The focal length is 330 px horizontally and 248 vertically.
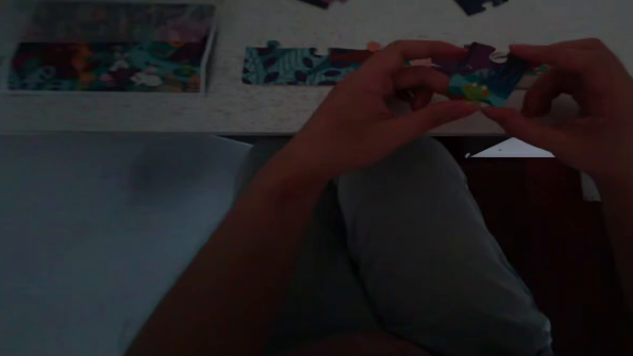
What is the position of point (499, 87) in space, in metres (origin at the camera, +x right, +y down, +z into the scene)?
(0.118, -0.078, 0.187)

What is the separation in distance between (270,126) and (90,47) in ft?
0.575

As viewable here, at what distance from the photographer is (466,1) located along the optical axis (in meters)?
0.253

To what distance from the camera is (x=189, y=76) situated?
31.5 cm

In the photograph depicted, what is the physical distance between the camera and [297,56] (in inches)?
11.58

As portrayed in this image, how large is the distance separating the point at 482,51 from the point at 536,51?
34 millimetres

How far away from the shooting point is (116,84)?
0.332 metres

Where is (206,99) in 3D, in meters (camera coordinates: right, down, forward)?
(-0.090, -0.092, 0.317)

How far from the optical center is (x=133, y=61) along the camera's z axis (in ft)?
1.076

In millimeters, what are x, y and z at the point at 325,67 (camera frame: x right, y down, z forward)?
(6, -128, 286)

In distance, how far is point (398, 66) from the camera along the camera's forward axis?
0.202 m

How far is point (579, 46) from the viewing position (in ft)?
0.493

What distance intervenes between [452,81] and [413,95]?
38mm

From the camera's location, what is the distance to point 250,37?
30.6 cm

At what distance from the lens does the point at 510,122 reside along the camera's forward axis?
193 millimetres
